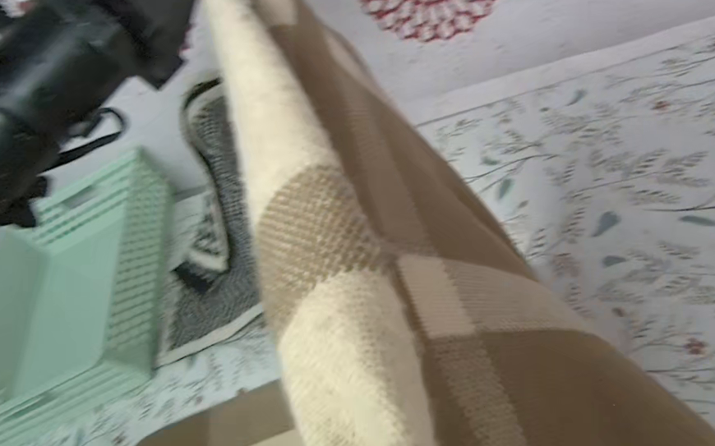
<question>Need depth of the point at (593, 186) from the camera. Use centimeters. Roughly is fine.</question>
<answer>53 centimeters</answer>
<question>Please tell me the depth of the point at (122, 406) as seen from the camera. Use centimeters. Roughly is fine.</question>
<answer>70 centimeters</answer>
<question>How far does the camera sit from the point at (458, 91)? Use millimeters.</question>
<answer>706 millimeters</answer>
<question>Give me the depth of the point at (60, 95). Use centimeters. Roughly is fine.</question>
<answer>31 centimeters</answer>
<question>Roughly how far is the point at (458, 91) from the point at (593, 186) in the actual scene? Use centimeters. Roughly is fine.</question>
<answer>24 centimeters</answer>
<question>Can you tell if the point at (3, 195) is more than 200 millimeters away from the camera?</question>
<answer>Yes</answer>
